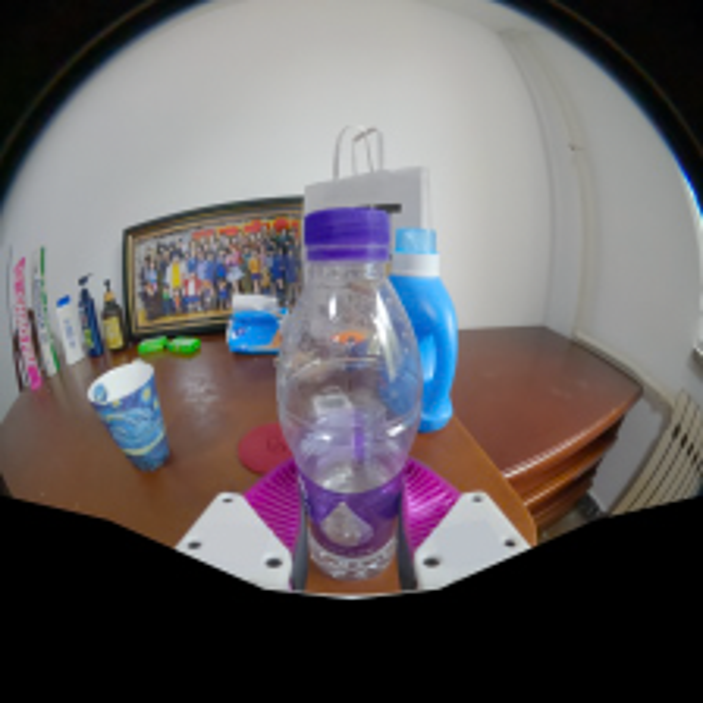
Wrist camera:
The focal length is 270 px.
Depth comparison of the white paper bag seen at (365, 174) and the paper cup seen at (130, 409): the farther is the white paper bag.
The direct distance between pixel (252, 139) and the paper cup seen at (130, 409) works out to 768 mm.
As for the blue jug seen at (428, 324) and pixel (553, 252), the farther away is pixel (553, 252).
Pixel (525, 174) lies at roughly 732 mm from the camera.
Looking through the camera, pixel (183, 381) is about 435 mm away.
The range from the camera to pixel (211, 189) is 602 mm.
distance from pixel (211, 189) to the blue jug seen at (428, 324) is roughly 719 mm
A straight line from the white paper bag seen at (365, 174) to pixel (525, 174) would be 827 mm long.
